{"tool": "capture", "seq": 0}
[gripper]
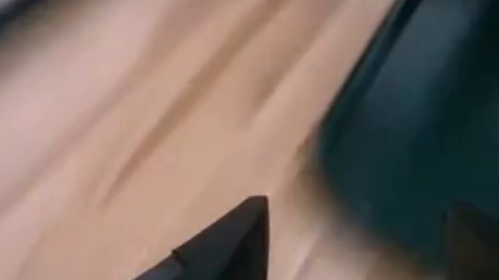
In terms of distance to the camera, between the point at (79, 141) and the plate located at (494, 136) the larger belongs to the plate located at (494, 136).
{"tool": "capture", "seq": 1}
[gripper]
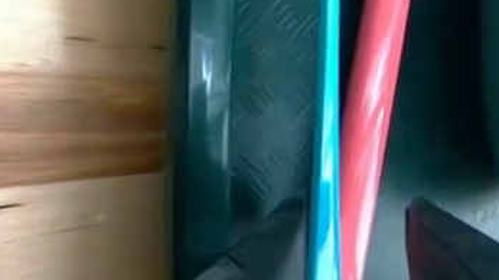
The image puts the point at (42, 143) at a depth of 78 millimetres.
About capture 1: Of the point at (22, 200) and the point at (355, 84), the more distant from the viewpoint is the point at (355, 84).
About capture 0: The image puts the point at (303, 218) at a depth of 354 millimetres.
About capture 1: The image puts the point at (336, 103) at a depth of 104 millimetres.
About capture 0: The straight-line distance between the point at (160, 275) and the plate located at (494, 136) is 429 millimetres.
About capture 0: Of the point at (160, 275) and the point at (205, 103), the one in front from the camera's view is the point at (160, 275).
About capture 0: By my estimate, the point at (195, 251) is 78 millimetres from the camera.
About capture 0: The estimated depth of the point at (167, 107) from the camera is 384 millimetres.
